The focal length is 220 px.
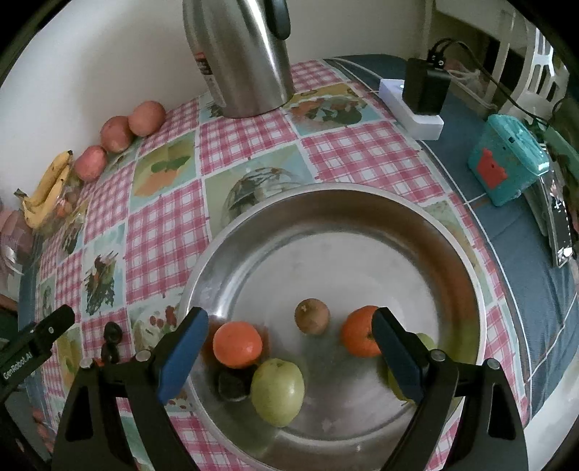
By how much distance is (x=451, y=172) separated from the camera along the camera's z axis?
0.193 meters

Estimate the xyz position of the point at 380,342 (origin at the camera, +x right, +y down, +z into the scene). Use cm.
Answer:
(4.4, 4.5, 9.4)

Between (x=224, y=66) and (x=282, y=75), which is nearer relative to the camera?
(x=224, y=66)

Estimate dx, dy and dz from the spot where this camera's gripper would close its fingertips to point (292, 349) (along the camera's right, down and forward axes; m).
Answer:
(0.002, 0.042, 0.031)

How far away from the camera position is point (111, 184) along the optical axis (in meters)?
0.280

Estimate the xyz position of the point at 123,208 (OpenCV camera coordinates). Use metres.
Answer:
(-0.235, -0.059, 0.250)

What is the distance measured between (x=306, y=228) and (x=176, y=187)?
17.4 cm

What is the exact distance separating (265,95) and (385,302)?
285 millimetres

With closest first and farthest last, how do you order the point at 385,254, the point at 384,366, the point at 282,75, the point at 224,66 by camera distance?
the point at 384,366 → the point at 385,254 → the point at 224,66 → the point at 282,75

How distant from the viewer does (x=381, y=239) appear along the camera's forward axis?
0.574 feet

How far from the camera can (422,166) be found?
0.199 meters

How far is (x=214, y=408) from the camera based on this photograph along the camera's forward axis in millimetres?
127

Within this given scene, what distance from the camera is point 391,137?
219 millimetres

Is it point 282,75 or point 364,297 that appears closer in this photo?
point 364,297

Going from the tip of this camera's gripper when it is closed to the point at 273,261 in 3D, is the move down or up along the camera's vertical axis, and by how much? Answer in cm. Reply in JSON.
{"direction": "up", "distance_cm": 2.7}

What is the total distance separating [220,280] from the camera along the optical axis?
0.172 meters

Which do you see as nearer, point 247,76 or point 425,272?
point 425,272

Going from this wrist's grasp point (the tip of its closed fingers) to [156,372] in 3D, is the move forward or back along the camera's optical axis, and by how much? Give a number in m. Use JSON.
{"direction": "back", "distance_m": 0.070}

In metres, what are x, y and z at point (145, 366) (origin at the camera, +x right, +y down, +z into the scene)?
(-0.052, 0.043, 0.061)

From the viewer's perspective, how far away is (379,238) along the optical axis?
17.5 cm

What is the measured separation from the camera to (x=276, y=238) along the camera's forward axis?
18.6 centimetres

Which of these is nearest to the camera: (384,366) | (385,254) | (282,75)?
(384,366)

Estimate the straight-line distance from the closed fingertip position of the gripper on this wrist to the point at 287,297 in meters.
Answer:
0.047

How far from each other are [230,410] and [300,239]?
0.153 meters

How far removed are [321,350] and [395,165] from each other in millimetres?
194

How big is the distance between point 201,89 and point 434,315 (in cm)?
49.7

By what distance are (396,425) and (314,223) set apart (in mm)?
184
